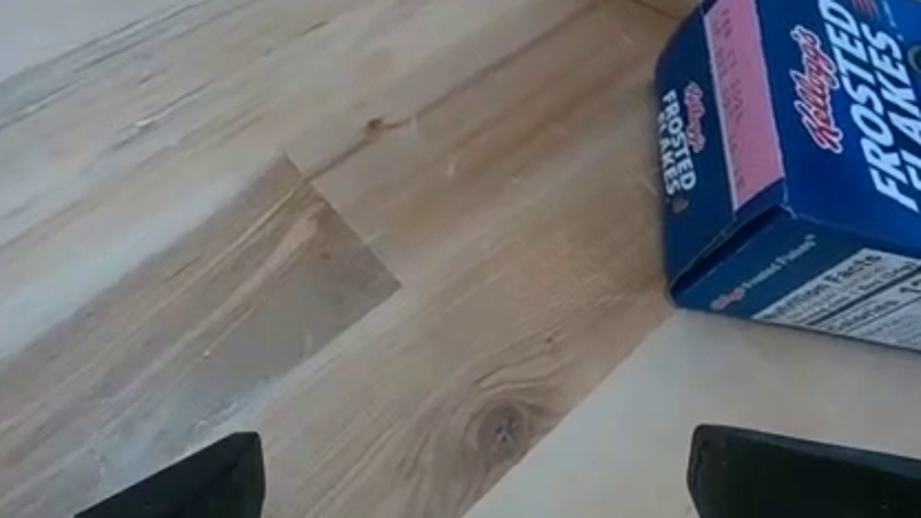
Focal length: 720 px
Operator: From the wrist camera, does the blue cereal box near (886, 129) show up left or right of the gripper?
Robot: right
Operator: From the gripper's perspective, how far above or below its aim is the blue cereal box?
Robot: up 0.046 meters
Operator: Let me know the depth of the blue cereal box.
Robot: 0.150 meters
